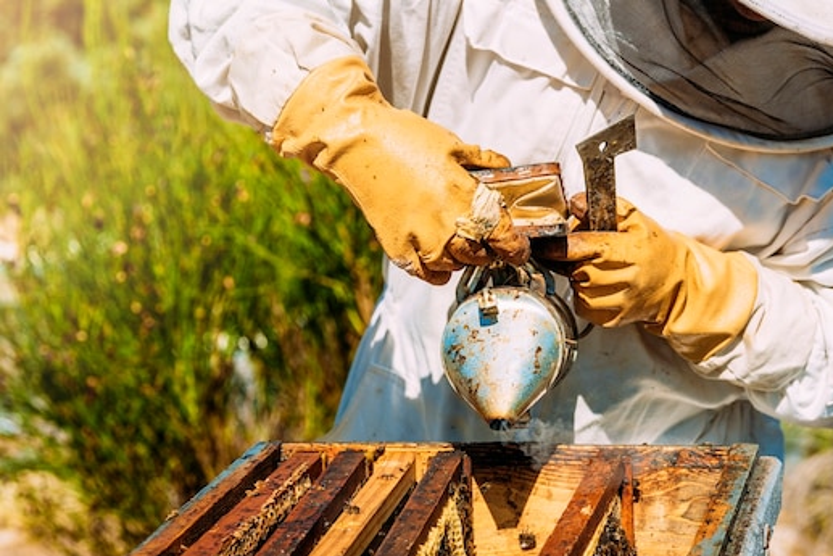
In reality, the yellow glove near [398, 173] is 13 cm wide.
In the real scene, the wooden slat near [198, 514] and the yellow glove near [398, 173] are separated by 46 cm, point to point.
